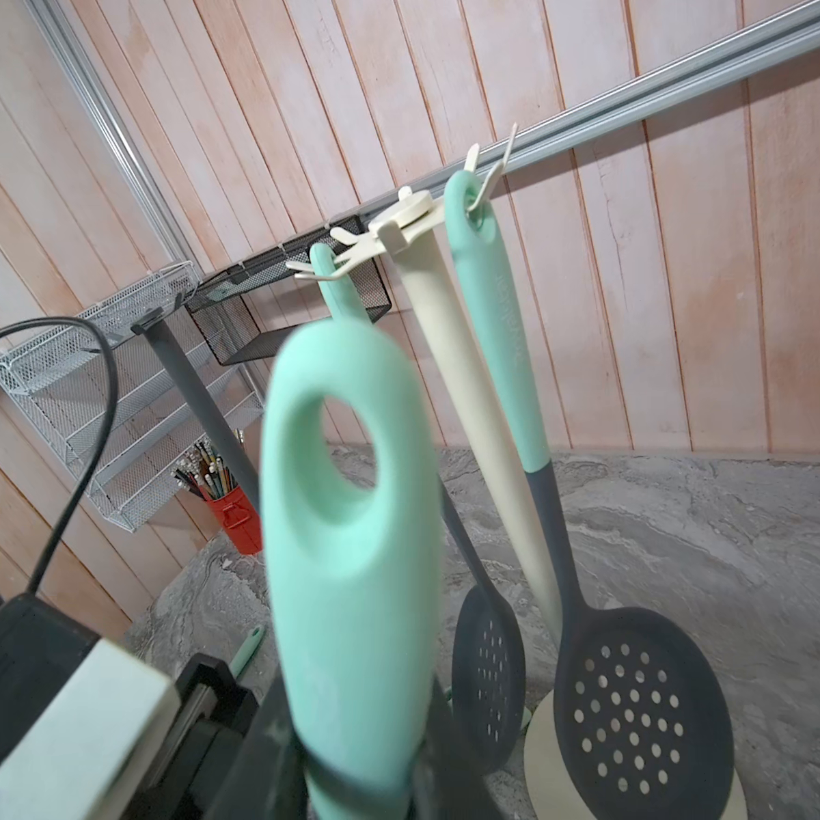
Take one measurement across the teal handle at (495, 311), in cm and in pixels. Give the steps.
Physical span ≈ 11.5 cm
Edges: (455, 172), (540, 468)
Span in the image = √((540 − 455)² + (468 − 172)²) = 308 px
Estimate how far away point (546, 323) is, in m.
0.606
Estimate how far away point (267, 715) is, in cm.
7.4
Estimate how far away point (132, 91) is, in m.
0.798
